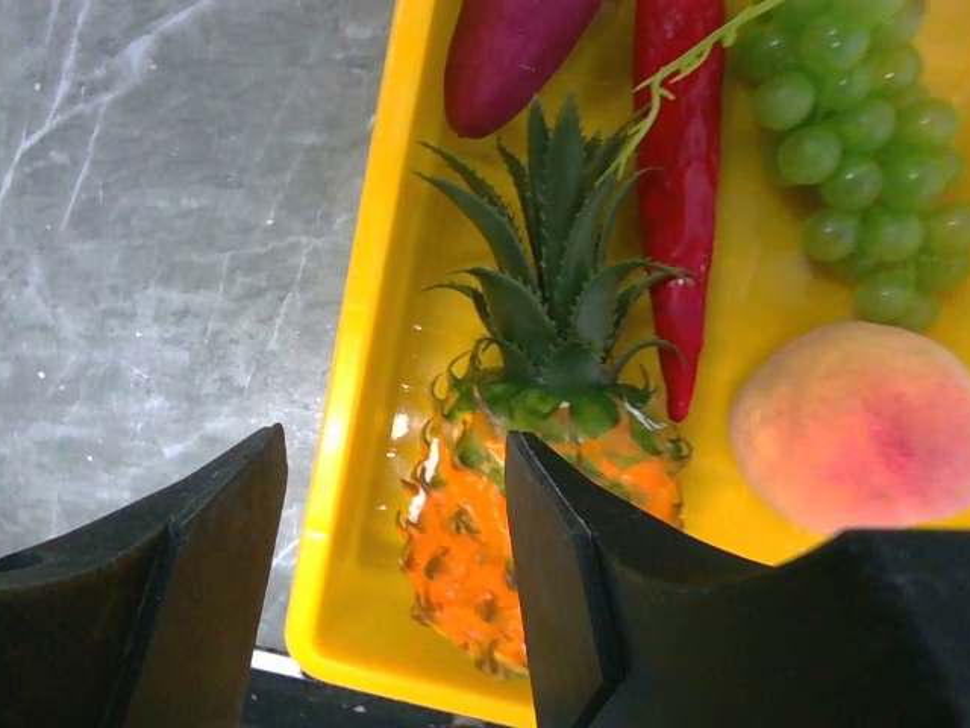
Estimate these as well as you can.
gripper tip distance to the food at (x=866, y=417) (mm)	157
claw tip to the tray at (x=358, y=643) distance (mm)	148
